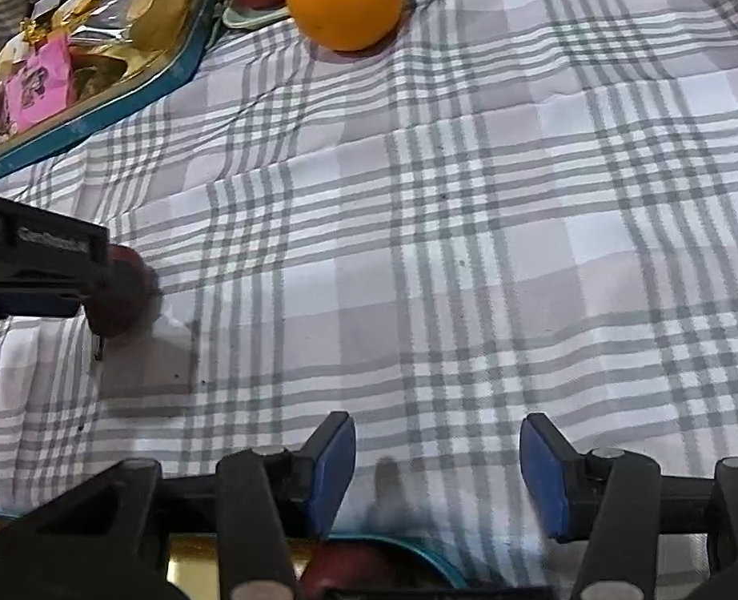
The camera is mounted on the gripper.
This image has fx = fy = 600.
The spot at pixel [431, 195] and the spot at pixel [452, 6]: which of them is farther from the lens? The farther one is the spot at pixel [452, 6].
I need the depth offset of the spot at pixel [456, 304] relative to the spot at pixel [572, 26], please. That's about -6.3cm.
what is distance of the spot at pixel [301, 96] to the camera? I'd estimate 33.4cm.
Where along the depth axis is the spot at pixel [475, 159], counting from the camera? It's about 26.3cm away.
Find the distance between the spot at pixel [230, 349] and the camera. I'd say 25.7cm.
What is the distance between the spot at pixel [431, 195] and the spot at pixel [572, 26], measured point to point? roughly 13.9cm
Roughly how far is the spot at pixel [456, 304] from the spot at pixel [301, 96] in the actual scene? Looks like 17.5cm.
